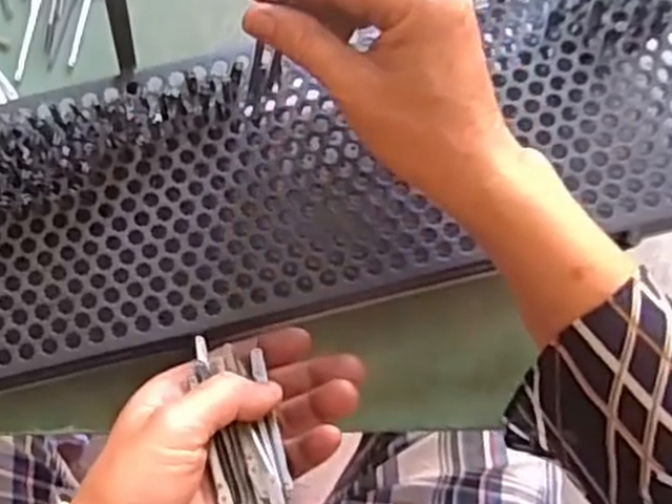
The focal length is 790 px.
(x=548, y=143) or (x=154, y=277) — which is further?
(x=548, y=143)

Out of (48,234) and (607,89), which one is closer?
(48,234)

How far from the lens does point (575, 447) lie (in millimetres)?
381

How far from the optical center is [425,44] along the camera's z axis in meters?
0.331

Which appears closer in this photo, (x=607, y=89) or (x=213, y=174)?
(x=213, y=174)

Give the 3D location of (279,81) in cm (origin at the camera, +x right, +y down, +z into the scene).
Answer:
(-3.1, -8.7, 40.7)

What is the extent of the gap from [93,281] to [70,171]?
0.190 ft

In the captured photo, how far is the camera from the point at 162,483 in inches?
11.82

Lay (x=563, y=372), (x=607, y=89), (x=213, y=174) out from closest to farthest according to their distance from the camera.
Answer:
(x=563, y=372)
(x=213, y=174)
(x=607, y=89)

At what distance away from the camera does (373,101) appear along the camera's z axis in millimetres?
341

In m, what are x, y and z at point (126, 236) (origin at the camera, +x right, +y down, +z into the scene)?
(-0.106, -0.008, 0.386)

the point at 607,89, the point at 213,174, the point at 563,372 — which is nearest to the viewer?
the point at 563,372

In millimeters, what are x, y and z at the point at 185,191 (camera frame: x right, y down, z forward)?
(-78, -31, 396)

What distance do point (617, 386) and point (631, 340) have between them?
0.019 m

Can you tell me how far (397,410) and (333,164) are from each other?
0.156 m

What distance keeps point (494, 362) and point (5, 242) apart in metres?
0.272

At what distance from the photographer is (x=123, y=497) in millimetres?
293

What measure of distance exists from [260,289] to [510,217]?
12.1 centimetres

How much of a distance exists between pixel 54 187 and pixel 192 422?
0.151 metres

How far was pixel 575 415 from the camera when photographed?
368mm

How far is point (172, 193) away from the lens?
0.395 meters

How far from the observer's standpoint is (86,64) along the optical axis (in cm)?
47.6

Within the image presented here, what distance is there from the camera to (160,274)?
385mm
